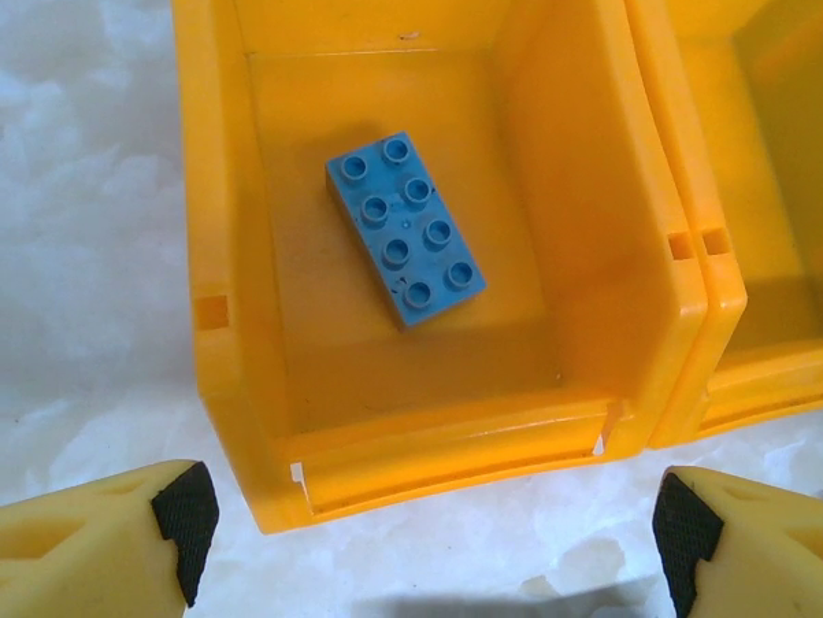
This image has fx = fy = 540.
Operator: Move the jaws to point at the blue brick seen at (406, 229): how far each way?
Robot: 1.0cm left, 1.0cm up
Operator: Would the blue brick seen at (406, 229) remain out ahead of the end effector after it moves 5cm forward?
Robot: Yes
